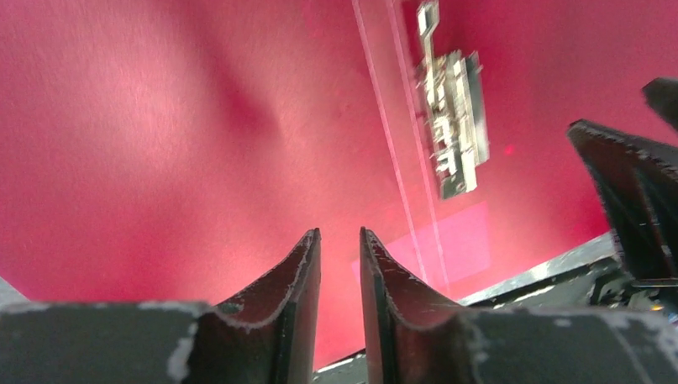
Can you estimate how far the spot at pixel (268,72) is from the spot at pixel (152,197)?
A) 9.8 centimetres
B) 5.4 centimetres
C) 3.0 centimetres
A

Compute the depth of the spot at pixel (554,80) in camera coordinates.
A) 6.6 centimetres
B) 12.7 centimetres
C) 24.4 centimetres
C

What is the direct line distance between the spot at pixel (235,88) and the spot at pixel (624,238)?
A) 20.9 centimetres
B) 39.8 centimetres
A

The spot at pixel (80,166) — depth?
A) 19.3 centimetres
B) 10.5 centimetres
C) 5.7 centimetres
A

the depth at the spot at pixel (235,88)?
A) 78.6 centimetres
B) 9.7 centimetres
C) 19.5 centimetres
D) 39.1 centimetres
C

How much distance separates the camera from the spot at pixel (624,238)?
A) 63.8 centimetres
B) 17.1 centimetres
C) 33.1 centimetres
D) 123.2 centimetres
B

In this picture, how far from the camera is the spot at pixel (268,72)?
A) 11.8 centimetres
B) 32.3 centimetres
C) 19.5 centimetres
C

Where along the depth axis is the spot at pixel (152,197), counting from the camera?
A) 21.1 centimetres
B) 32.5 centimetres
A

